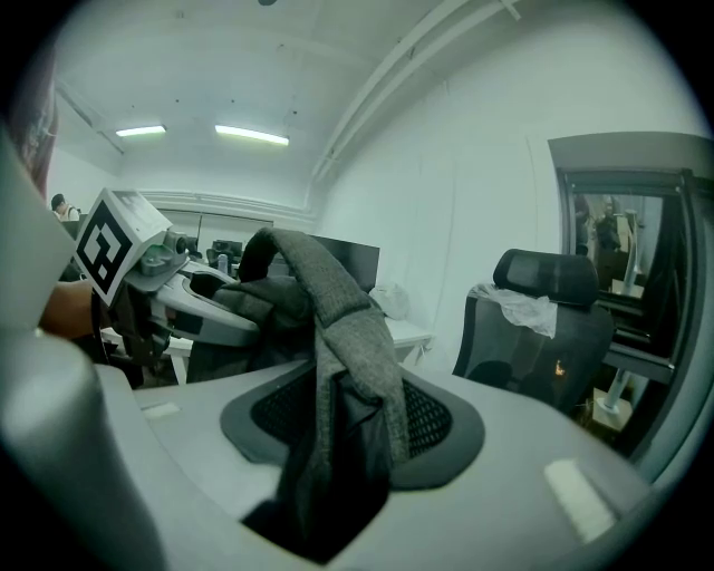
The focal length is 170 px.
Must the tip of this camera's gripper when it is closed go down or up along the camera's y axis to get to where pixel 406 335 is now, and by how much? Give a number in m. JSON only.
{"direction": "down", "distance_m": 0.234}

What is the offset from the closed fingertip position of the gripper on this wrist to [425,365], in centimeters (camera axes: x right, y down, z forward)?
(45.3, 47.8, 84.3)

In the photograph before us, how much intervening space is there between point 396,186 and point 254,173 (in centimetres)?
304.2

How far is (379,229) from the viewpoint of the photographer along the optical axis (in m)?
1.60

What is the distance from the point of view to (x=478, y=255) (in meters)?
0.73

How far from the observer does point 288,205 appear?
3264 millimetres

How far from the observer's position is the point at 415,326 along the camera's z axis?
40.11 inches

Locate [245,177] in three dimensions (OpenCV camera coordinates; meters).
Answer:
(-2.159, -2.051, 2.731)

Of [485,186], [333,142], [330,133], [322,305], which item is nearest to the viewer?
[322,305]

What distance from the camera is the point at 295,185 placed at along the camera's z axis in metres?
3.20

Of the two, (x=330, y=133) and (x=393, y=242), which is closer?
(x=393, y=242)

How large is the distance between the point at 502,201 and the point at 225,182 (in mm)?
4110

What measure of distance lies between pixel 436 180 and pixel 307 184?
3119 millimetres

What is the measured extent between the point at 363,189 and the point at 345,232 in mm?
665

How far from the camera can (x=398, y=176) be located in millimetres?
1364

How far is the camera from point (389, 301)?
1.09m

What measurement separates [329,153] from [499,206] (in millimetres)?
2760

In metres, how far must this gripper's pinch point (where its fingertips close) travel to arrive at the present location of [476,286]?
0.66

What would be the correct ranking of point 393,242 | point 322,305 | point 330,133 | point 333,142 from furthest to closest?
point 330,133 → point 333,142 → point 393,242 → point 322,305

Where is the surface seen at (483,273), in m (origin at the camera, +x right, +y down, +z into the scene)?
(0.625, -0.033, 0.703)

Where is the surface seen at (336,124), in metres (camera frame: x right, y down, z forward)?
(-0.292, -2.537, 2.159)

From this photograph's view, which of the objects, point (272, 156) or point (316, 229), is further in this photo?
point (316, 229)

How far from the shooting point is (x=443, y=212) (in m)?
0.94

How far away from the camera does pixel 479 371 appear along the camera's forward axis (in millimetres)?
475

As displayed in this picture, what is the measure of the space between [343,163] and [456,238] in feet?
9.64

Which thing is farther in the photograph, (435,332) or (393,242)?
(393,242)

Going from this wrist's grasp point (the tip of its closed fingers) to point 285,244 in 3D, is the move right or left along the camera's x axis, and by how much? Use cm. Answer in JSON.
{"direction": "left", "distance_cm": 3.7}
